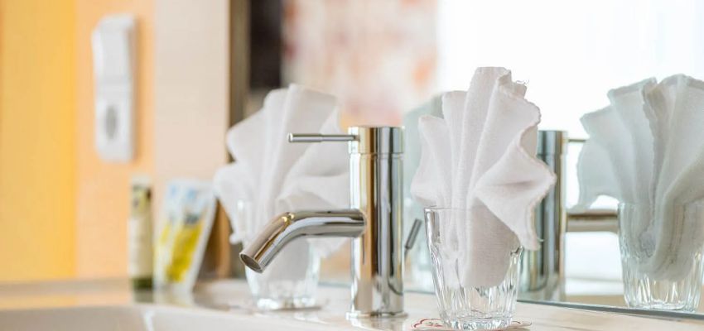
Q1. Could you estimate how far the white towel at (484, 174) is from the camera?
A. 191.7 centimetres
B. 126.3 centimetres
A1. B

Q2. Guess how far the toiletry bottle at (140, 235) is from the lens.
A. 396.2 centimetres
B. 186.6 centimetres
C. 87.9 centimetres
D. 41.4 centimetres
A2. B

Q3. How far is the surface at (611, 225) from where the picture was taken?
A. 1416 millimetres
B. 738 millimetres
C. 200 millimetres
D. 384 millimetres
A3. A

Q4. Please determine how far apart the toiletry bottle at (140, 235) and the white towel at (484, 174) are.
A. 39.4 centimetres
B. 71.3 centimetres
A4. B

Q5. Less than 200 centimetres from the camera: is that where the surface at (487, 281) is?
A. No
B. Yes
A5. B

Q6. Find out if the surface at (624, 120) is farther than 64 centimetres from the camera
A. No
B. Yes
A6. B

